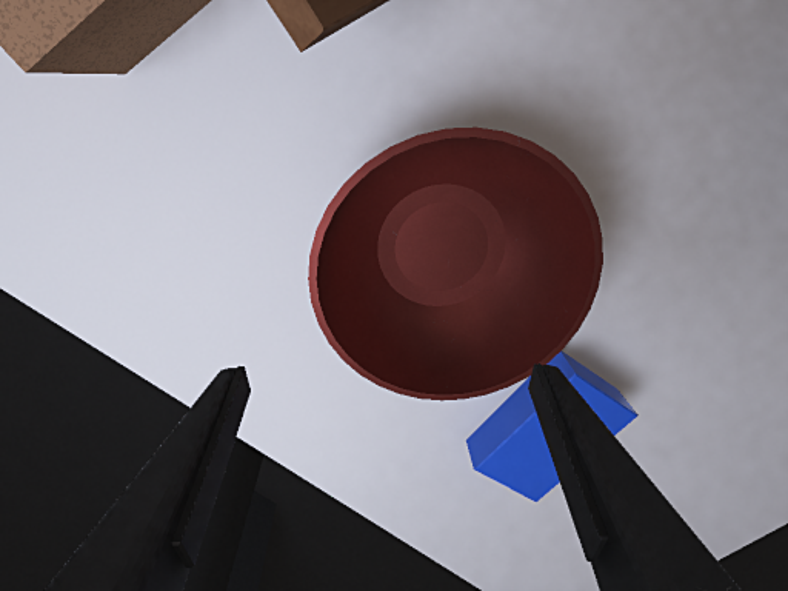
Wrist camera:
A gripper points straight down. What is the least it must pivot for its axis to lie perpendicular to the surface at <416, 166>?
53 deg

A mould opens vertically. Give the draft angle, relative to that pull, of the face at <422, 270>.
90 deg

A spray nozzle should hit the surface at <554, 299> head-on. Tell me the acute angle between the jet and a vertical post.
67 deg

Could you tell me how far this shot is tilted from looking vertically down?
26 deg

